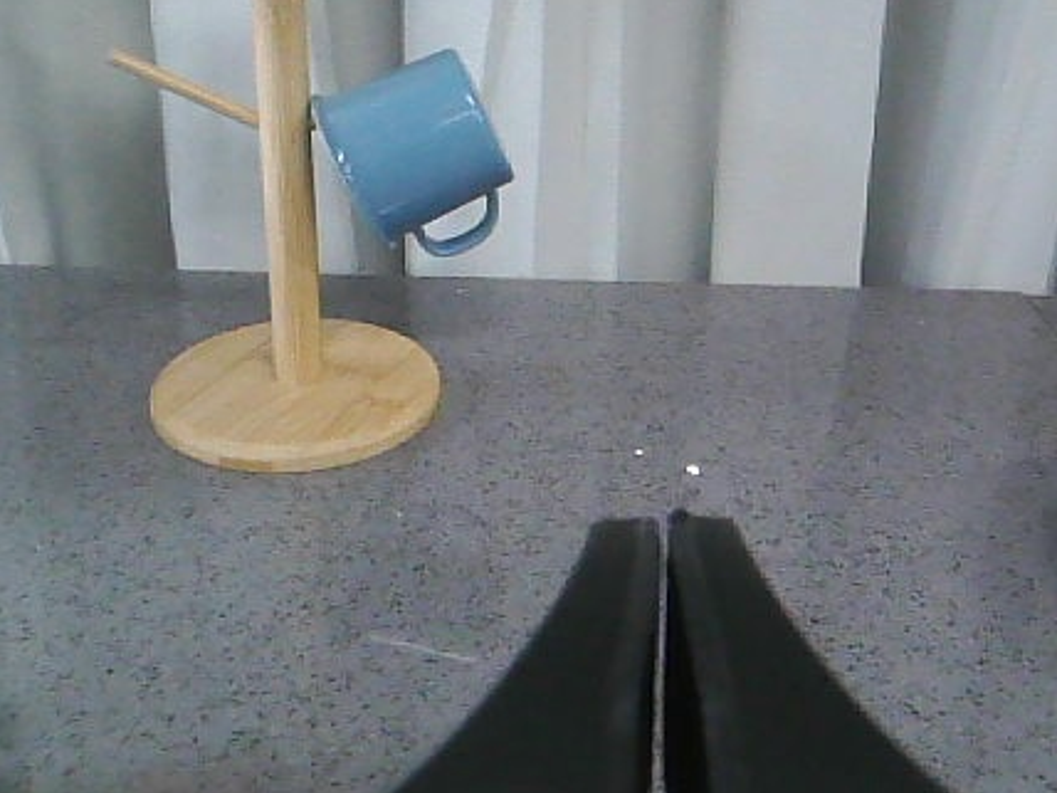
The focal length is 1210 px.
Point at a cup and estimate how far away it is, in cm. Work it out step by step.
Pixel: (411, 137)
Edges: (351, 192), (491, 128)
Apparent size = sqrt((491 - 351)^2 + (192 - 128)^2) = 154 px
Actual size ≈ 6.5 cm
Depth = focal length * actual size / apparent size = 1210 * 6.5 / 154 = 51.1 cm
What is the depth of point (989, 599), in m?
0.486
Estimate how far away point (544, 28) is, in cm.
67.1
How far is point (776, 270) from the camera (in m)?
0.758
